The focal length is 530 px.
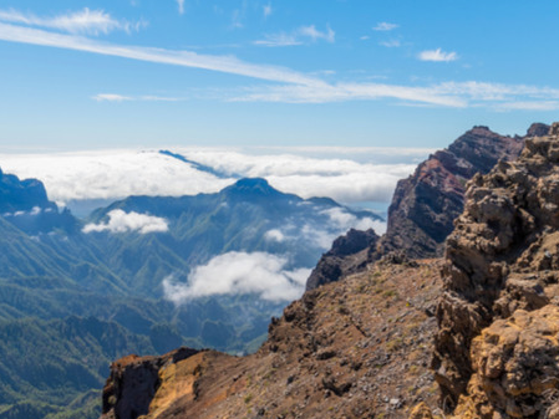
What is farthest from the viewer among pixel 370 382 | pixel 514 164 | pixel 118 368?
pixel 118 368

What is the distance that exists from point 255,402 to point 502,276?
71.2 ft

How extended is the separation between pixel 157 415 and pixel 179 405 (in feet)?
6.60

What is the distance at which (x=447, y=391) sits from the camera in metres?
13.0

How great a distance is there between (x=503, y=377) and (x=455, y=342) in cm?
383

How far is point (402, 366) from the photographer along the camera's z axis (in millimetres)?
23394

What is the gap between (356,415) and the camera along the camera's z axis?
2134 cm

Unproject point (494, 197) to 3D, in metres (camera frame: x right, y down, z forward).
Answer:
(5.26, -0.22, 13.60)

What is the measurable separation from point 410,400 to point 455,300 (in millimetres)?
8480

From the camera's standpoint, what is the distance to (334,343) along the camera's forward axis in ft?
103

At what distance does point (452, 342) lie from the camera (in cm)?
1321

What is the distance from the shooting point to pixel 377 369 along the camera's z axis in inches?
981

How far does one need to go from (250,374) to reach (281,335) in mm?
3624

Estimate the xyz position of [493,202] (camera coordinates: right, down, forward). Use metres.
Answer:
(5.22, -0.10, 13.55)

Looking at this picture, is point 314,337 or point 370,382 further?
point 314,337

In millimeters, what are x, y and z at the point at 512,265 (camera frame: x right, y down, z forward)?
(5369, 1393, 12759)

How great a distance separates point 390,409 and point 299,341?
15612 mm

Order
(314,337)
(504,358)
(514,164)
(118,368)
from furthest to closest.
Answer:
(118,368), (314,337), (514,164), (504,358)

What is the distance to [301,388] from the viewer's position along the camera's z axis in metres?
28.5

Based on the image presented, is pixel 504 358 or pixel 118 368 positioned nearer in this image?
pixel 504 358

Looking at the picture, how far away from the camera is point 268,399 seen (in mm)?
30032

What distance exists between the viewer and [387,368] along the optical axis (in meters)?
24.2

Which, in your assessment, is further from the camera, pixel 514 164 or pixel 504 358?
pixel 514 164
